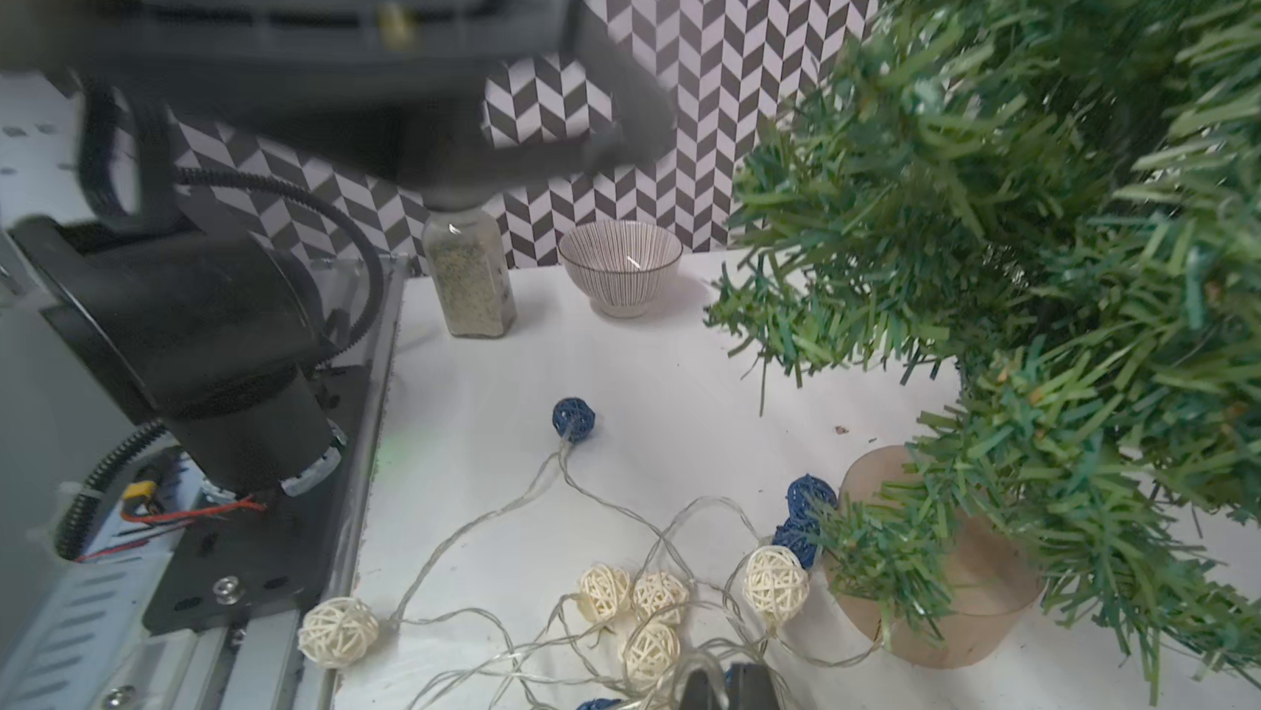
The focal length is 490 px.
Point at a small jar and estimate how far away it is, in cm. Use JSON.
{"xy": [463, 249], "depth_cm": 40.0}
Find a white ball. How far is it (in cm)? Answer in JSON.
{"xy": [335, 633], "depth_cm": 22.9}
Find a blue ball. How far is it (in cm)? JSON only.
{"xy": [576, 418], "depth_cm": 35.2}
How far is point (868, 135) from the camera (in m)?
0.12
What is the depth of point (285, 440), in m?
0.26
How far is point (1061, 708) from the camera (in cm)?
25.4
